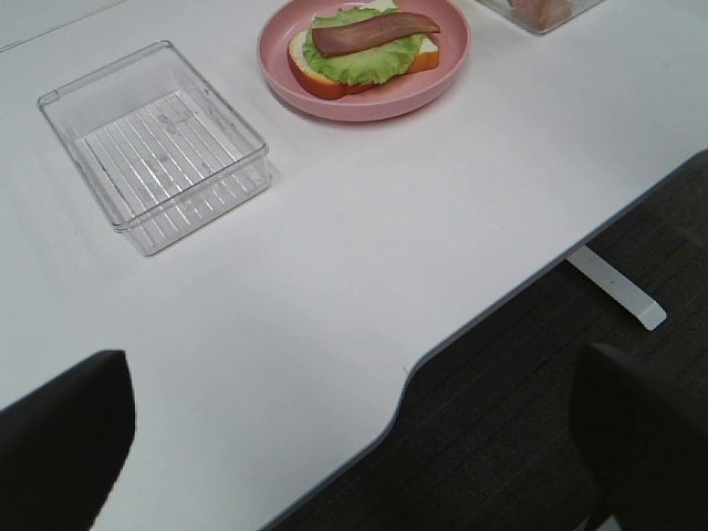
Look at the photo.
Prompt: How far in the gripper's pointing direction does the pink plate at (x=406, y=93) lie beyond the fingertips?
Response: about 0.438 metres

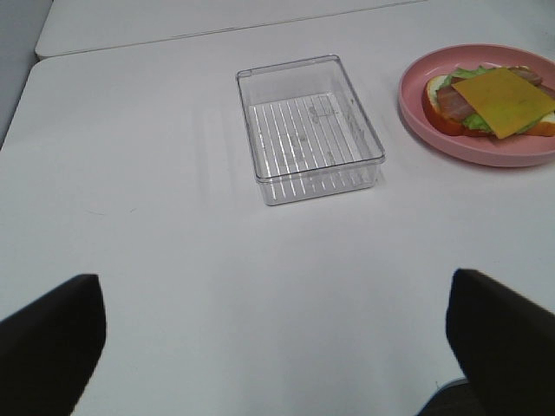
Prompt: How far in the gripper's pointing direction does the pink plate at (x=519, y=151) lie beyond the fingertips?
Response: about 0.352 metres

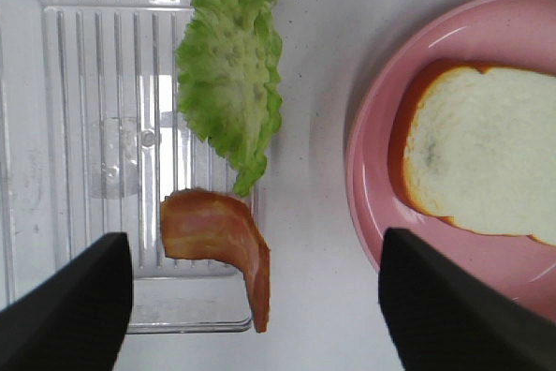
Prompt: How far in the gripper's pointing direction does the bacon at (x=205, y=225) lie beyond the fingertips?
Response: about 0.155 metres

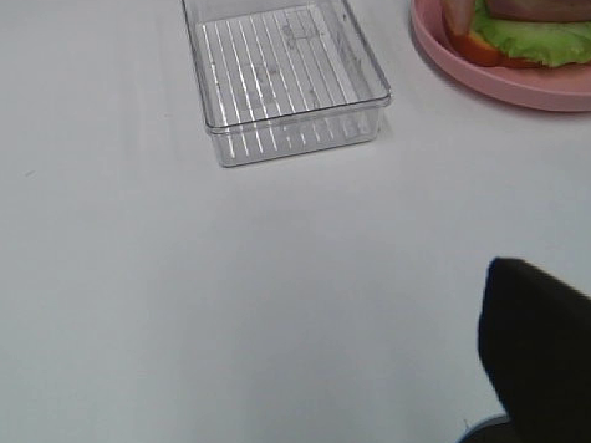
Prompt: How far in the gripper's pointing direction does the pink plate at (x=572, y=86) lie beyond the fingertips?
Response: about 0.356 metres

